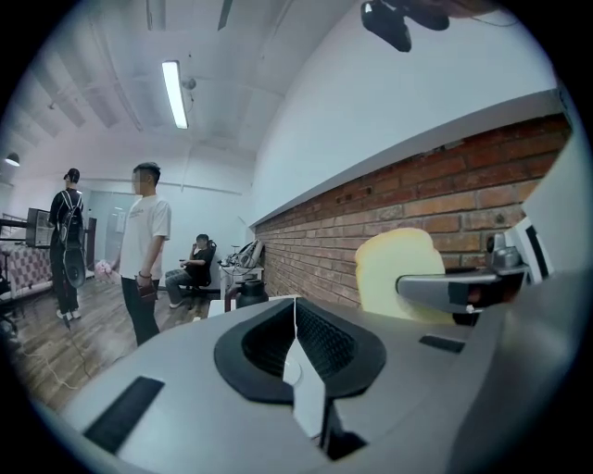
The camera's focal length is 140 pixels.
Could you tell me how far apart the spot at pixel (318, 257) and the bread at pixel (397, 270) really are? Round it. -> around 73 centimetres
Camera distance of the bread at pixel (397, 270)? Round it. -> around 15 centimetres
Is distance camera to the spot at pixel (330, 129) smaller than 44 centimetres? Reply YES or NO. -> NO
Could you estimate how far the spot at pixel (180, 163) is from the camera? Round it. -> around 223 centimetres
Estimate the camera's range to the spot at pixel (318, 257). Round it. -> around 86 centimetres
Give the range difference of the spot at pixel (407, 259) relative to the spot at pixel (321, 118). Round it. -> around -54 centimetres
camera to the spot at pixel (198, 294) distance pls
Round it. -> around 226 centimetres
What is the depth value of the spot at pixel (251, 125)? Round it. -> around 211 centimetres
